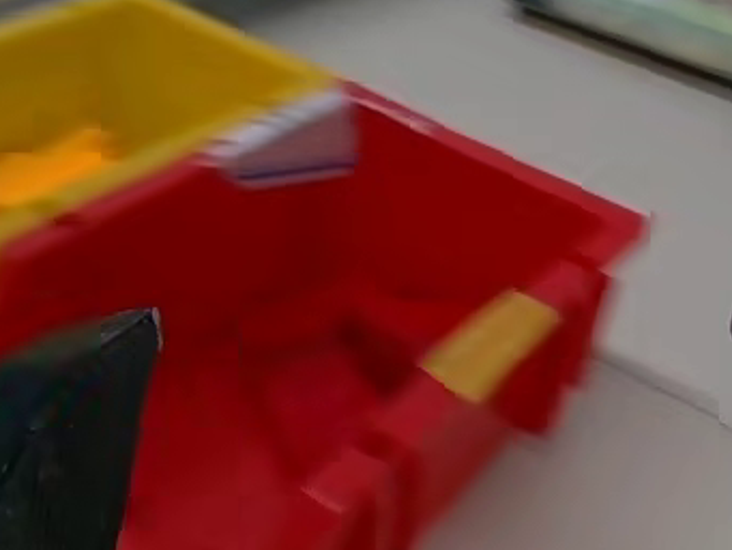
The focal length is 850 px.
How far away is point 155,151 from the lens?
25.2 cm

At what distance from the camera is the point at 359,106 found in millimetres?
290

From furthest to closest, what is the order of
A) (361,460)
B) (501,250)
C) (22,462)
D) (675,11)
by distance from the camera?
(675,11) > (501,250) > (361,460) > (22,462)

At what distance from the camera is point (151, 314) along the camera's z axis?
0.10 m

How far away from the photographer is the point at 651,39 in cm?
50.7

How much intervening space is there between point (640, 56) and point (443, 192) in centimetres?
31.0

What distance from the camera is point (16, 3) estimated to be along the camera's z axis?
376mm

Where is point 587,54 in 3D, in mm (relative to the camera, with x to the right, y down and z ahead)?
(139, -138, 528)

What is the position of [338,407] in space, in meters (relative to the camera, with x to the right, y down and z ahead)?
(-0.009, 0.041, 0.263)

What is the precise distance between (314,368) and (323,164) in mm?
71

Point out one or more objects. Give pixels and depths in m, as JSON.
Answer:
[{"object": "bin", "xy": [228, 387], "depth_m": 0.270}]

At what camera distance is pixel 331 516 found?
163mm

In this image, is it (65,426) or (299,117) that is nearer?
(65,426)

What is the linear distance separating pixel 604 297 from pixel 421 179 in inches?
3.05

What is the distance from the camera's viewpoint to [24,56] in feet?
1.04

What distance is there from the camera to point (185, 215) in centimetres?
24.9

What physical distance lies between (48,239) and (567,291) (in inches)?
5.32

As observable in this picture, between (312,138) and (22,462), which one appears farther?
(312,138)
